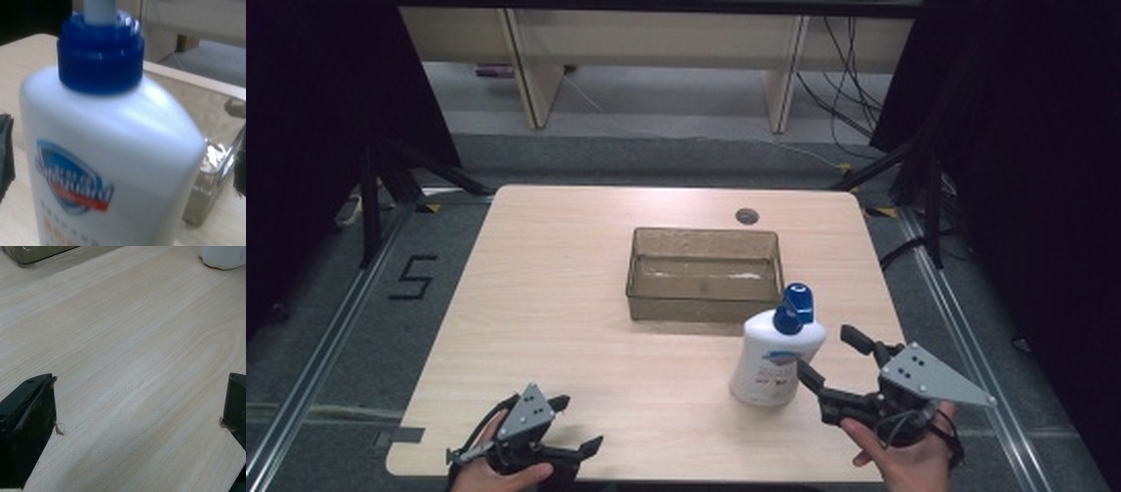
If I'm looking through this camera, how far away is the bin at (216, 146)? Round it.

0.43 m

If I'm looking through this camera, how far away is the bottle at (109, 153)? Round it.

0.12 m

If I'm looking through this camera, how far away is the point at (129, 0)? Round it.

1.85 m

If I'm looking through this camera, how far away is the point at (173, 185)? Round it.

0.12 m

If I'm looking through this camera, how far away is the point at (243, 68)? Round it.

2.19 m

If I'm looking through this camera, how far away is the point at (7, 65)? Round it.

0.63 m

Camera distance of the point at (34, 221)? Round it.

0.32 m

